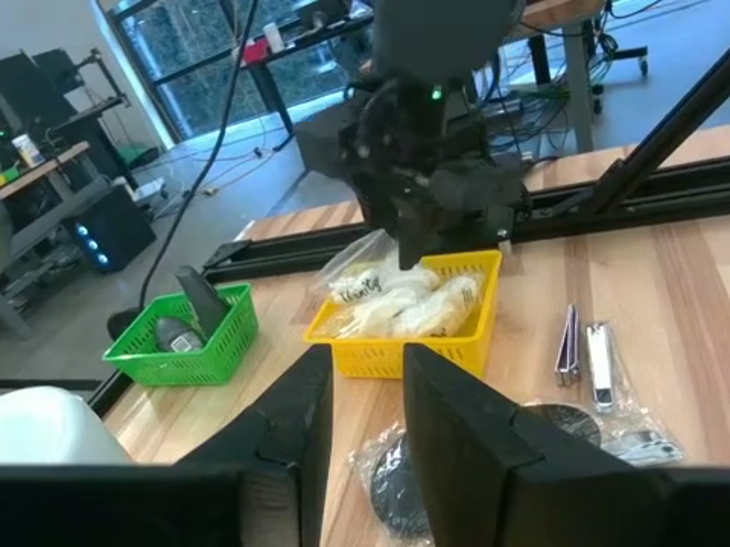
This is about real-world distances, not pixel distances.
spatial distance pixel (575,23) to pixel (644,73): 180cm
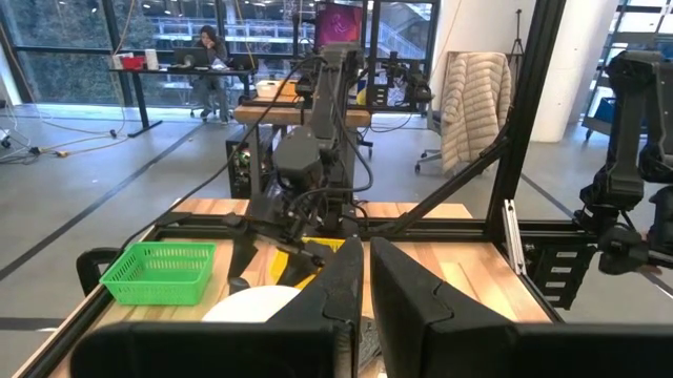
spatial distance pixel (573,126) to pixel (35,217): 573cm
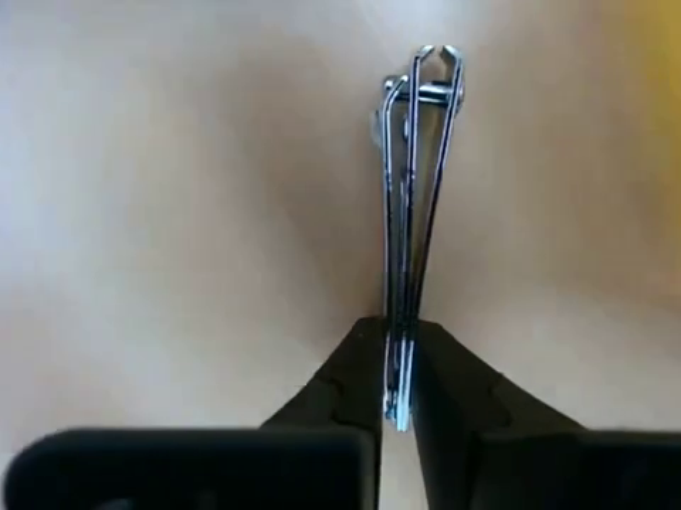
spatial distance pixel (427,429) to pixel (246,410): 5cm
